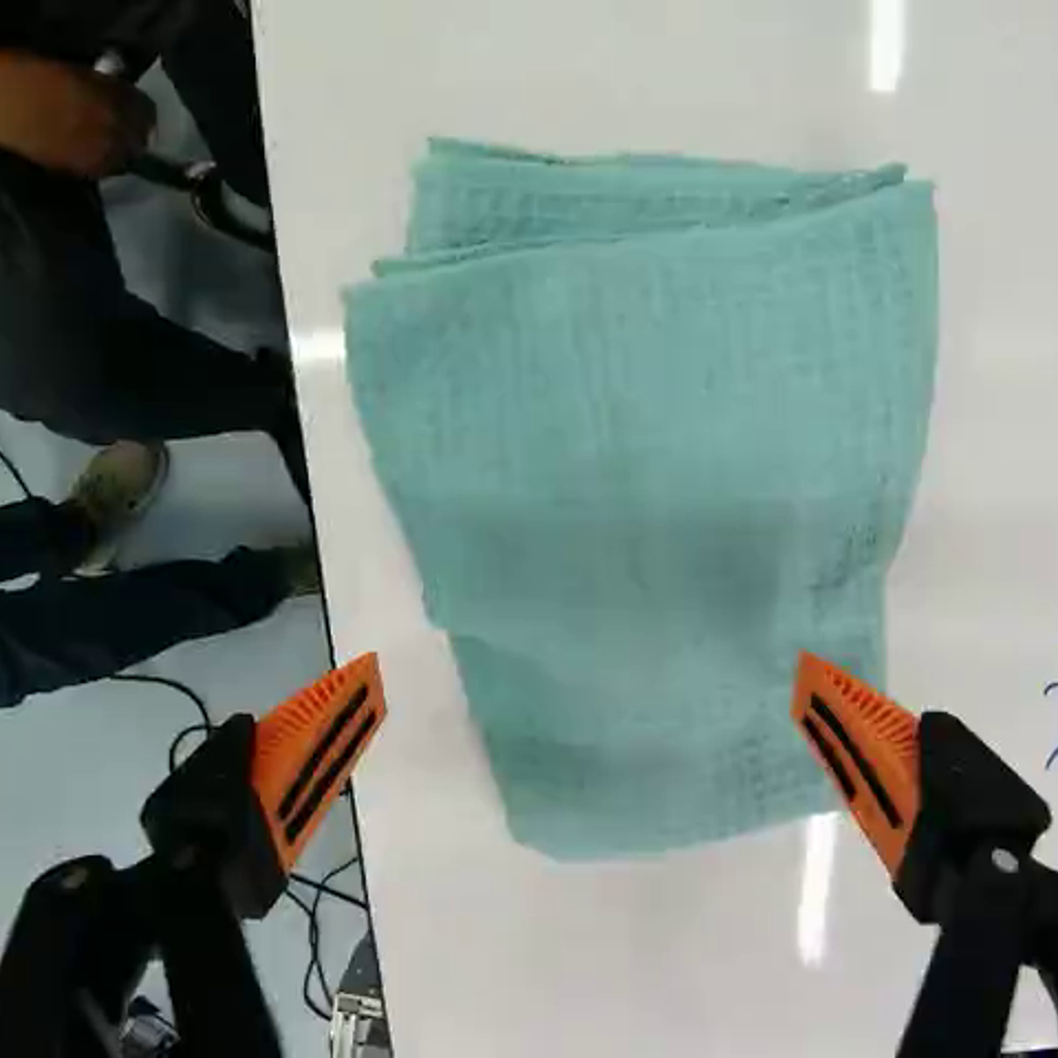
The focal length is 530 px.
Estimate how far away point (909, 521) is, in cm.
19.8
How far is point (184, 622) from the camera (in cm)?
73.0
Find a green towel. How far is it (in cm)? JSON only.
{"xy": [640, 373], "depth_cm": 17.1}
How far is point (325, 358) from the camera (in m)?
0.187
